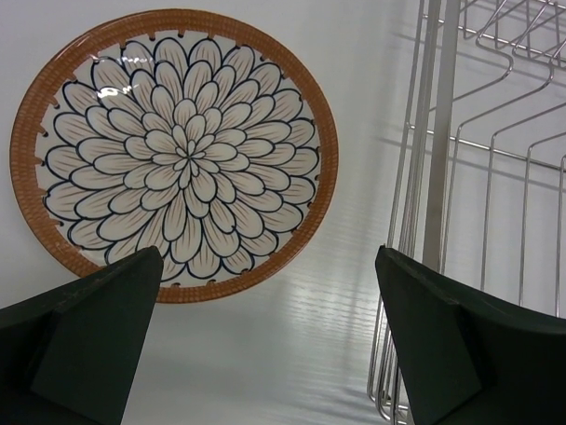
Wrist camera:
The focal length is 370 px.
Question: farther from camera: the point at <559, 36> or the point at <110, 379>?
[a] the point at <559, 36>
[b] the point at <110, 379>
Answer: a

Question: Depth comparison between the point at <365, 322> and the point at <433, 322>: which is farther?
[a] the point at <365, 322>
[b] the point at <433, 322>
Answer: a

Question: Give me the depth of the point at <117, 198>.
[a] 12.3 centimeters
[b] 6.2 centimeters
[c] 24.6 centimeters
Answer: c

